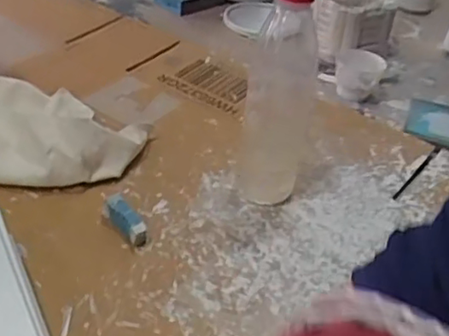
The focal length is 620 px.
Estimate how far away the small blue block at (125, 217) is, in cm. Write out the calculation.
Edges: (107, 198), (146, 242)
Actual size ≈ 5.5 cm
Size in pixels = √((146 - 107)² + (242 - 198)²) = 59 px
Distance from the camera = focal length × actual size / size in pixels = 620 × 5.5 / 59 = 57.8 cm
